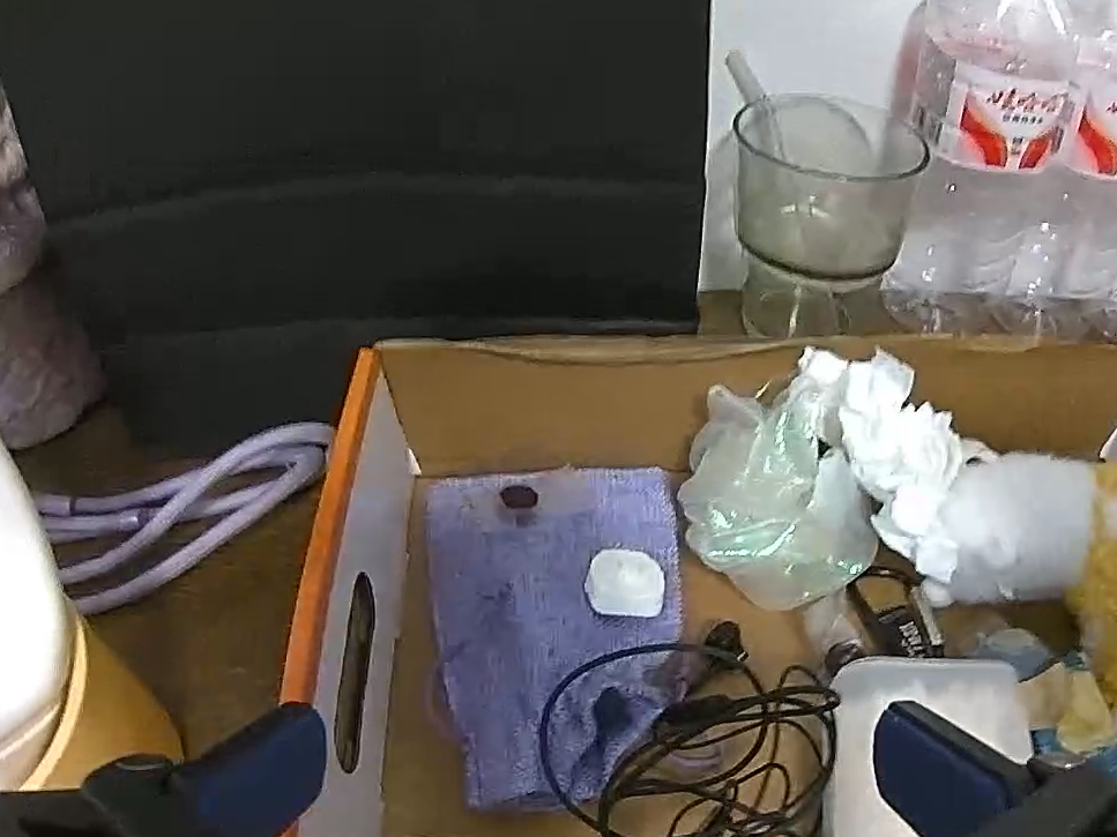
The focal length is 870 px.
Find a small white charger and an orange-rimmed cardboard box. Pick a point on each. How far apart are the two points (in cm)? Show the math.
Small white charger: at (633, 582), depth ≈ 30.3 cm
Orange-rimmed cardboard box: at (330, 533), depth ≈ 24.7 cm
Gap across the image ≈ 9.3 cm
Depth gap = 30.3 - 24.7 = 5.6 cm
Straight-line distance = sqrt(gap across the image^2 + depth gap^2) = sqrt(9.3^2 + 5.6^2) = 10.9 cm
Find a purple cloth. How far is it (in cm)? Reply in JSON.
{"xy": [550, 614], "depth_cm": 29.1}
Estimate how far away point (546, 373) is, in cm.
31.3
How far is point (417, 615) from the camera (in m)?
0.310
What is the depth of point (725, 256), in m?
0.407
